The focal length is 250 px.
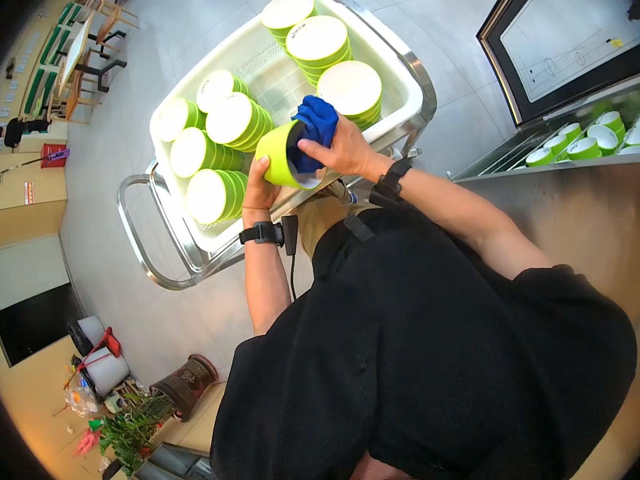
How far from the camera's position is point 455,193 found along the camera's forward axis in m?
0.282

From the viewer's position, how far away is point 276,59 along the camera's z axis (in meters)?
0.511

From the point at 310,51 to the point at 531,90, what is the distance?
3.188 feet

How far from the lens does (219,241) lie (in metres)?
0.473

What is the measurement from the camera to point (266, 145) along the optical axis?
328mm

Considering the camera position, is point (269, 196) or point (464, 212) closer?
point (464, 212)

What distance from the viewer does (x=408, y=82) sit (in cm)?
34.4

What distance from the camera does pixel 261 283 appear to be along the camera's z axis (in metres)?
0.371

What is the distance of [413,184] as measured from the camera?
0.314 meters

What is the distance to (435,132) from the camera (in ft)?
3.432

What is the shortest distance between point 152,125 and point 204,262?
41.1 cm

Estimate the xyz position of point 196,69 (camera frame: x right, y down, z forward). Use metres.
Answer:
(-0.295, -0.389, 0.414)

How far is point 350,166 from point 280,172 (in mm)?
101

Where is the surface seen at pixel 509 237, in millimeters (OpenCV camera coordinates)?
(211, -1, 215)

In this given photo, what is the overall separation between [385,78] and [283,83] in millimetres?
282

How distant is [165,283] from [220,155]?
407mm

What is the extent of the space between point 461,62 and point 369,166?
1289 millimetres

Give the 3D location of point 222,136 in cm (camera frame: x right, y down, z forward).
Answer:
(-19.1, -19.8, 41.8)

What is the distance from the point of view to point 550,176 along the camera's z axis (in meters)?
0.444
